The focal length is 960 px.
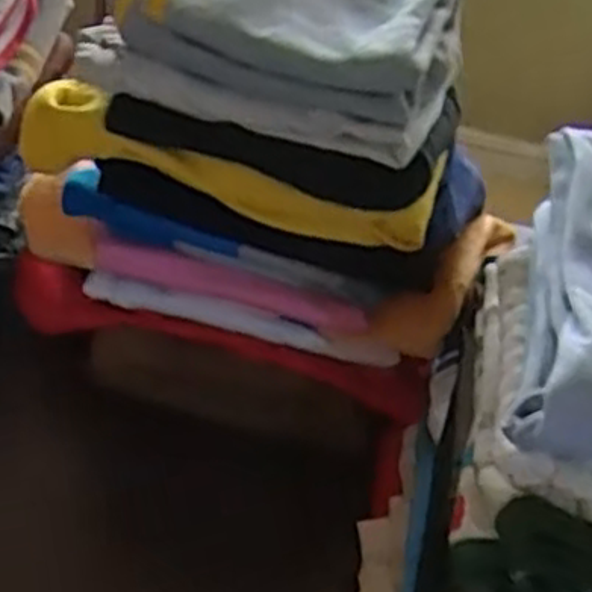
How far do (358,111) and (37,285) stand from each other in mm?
333

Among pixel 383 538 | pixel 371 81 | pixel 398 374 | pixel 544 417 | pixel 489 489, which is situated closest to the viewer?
pixel 544 417

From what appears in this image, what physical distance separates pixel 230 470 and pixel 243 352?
11.8 cm

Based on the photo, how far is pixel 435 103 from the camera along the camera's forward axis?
644 millimetres

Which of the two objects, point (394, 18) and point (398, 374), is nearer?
point (394, 18)

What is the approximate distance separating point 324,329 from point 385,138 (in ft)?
0.567

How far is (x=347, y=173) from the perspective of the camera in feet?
2.050

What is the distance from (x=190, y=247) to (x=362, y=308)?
0.132m

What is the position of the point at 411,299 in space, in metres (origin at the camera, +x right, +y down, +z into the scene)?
(0.081, 0.002, 0.686)

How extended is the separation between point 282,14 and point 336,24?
37mm

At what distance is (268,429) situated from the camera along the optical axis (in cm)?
79.4

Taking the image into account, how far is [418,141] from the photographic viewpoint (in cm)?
60.9

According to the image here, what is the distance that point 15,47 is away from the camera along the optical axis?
0.834 meters

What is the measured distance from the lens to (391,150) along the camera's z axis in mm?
600

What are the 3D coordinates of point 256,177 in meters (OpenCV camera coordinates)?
(-0.027, -0.079, 0.650)

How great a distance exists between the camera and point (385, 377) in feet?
2.453

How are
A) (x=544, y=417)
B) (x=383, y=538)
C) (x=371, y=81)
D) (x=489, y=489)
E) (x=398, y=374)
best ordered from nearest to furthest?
(x=544, y=417)
(x=489, y=489)
(x=371, y=81)
(x=383, y=538)
(x=398, y=374)

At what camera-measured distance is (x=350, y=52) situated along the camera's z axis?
585 mm

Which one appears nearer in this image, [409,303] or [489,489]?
[489,489]

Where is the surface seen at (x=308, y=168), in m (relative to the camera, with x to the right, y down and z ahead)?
(0.007, -0.083, 0.633)

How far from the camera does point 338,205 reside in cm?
64.9

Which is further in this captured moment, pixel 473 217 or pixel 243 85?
pixel 473 217

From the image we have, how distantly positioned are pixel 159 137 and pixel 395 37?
6.53 inches
